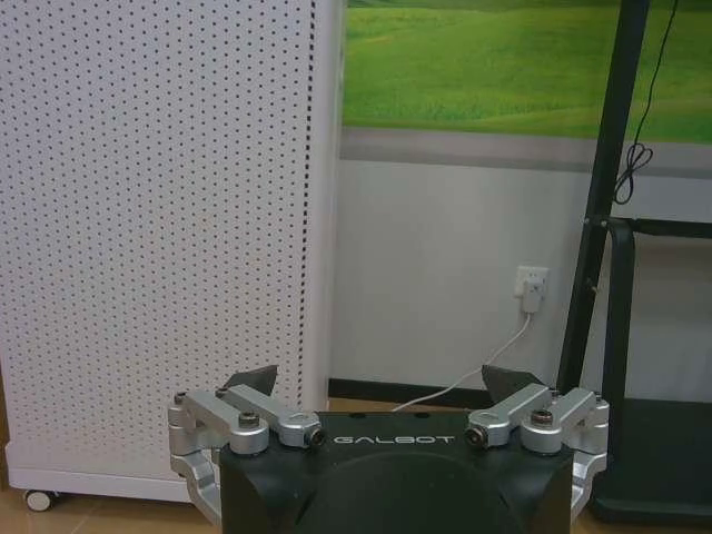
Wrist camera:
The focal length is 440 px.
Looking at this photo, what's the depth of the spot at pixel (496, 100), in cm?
I'd say 110.9 centimetres.
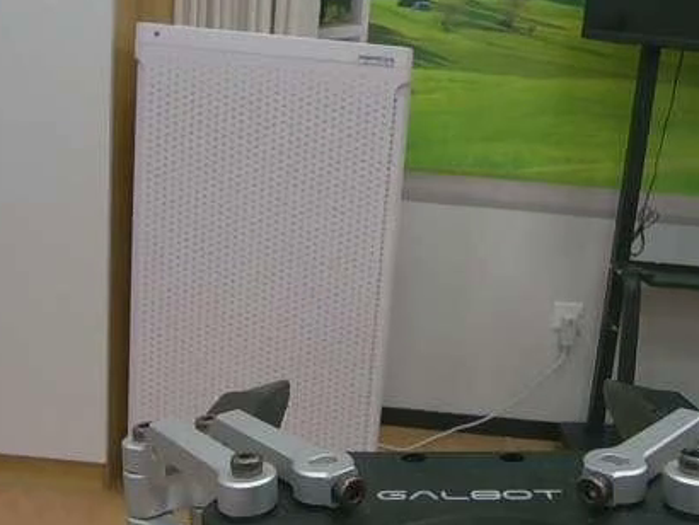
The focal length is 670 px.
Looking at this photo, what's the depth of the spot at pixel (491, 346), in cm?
I'd say 199.1 centimetres.
